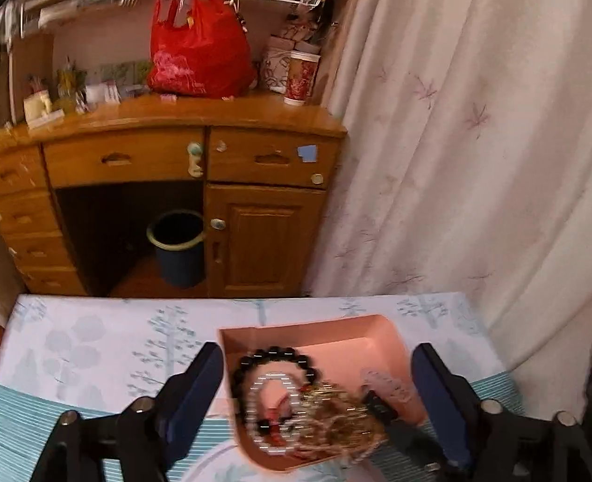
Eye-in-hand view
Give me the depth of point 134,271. approximately 112.5 centimetres
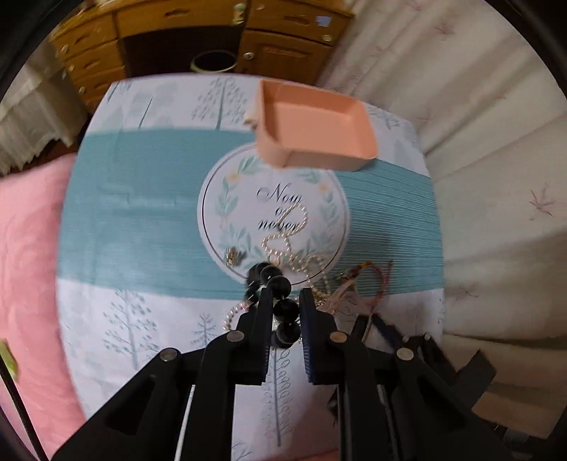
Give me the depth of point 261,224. approximately 26.8 centimetres
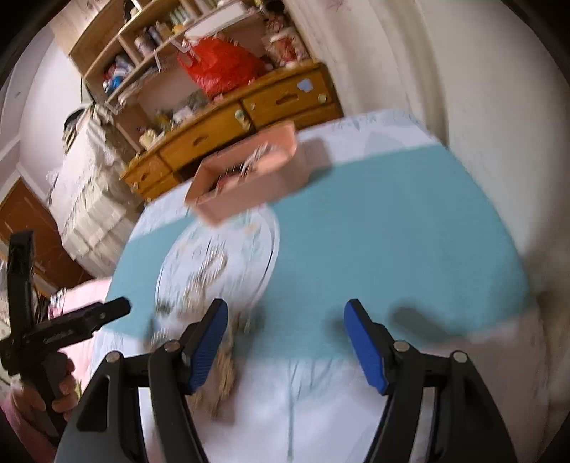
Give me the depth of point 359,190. approximately 22.2 centimetres
